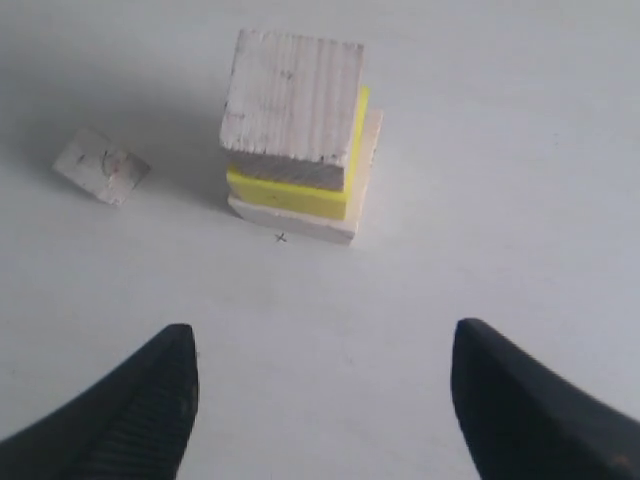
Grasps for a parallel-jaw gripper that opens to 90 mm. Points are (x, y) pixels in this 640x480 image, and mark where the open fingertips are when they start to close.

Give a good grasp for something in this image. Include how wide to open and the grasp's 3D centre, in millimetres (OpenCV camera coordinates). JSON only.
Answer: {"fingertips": [[73, 209], [132, 124]], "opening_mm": 77, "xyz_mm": [-161, -40, 373]}

